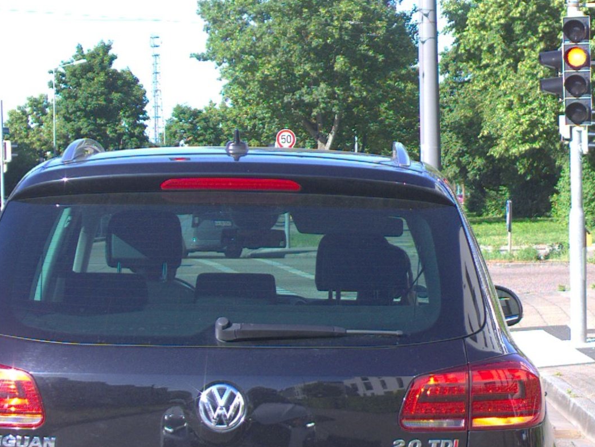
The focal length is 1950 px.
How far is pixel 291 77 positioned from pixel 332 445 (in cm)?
6348

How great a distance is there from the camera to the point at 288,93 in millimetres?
68378

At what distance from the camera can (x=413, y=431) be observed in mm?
4727

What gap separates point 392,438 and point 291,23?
61.9 m

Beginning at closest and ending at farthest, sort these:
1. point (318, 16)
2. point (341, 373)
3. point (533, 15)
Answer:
point (341, 373) → point (533, 15) → point (318, 16)

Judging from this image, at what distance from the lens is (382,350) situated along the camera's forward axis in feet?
15.7

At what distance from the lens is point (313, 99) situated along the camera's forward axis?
69047 millimetres

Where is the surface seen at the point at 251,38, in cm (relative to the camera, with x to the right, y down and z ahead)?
(-163, -649, 6902)

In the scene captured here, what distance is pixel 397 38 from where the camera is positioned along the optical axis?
219ft

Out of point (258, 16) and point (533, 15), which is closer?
point (533, 15)

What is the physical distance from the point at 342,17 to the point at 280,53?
2.67 m

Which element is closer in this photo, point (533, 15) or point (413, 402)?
point (413, 402)

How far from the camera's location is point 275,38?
229ft

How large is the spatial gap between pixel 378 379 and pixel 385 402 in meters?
0.06

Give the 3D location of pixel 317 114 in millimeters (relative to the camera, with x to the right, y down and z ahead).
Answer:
(721, -3810, 69112)

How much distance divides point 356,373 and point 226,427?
34 centimetres

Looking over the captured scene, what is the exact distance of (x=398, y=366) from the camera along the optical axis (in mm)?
4727

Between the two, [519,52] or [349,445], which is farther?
[519,52]

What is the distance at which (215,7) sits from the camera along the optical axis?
70.3 m

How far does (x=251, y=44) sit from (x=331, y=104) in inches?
505

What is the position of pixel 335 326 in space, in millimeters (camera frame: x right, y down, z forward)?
(91, 247, 4702)

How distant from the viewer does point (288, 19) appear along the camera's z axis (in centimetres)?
6613

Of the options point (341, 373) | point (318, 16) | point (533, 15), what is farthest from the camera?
point (318, 16)
